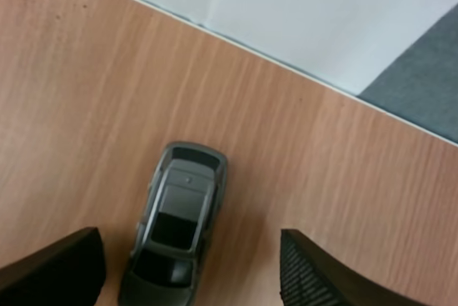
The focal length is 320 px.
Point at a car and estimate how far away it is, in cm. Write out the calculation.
Pixel: (187, 185)
Edges: (136, 226), (209, 246)
Apparent span = √((209 - 136)² + (246 - 226)²) = 76 px
Real span ≈ 2.6 cm
Depth = focal length · real span / apparent span = 320 · 2.6 / 76 = 10.9 cm
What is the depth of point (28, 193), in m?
0.121
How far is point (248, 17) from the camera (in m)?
0.127
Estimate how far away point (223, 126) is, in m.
0.135
